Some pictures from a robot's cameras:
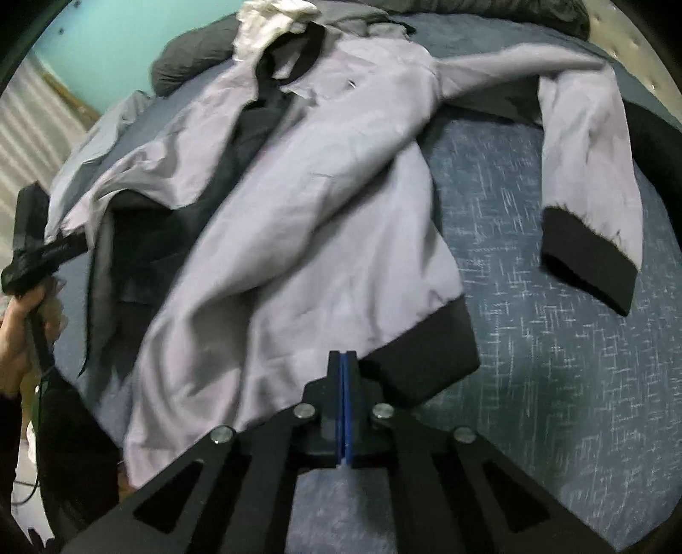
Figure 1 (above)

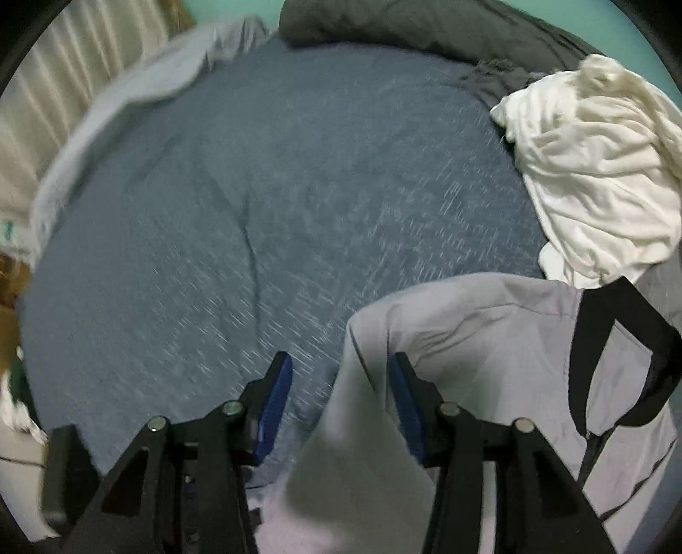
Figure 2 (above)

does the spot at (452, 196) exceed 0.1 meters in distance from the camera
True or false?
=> true
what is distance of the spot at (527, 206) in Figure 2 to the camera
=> 0.217 meters
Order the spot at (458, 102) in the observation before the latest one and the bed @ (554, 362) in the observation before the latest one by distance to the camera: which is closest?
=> the bed @ (554, 362) in the observation before the latest one
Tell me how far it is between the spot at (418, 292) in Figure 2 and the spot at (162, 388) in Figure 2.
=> 0.242 meters
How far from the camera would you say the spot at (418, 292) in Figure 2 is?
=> 0.160 meters
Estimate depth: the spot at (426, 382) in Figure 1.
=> 0.140 meters
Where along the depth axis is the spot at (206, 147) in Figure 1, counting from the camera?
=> 0.319 meters
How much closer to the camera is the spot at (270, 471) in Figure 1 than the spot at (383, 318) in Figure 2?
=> 0.100 meters
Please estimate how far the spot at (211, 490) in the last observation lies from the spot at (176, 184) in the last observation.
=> 0.399 meters
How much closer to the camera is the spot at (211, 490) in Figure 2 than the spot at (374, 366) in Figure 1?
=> 0.103 meters
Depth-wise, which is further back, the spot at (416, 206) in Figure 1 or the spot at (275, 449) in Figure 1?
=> the spot at (416, 206) in Figure 1
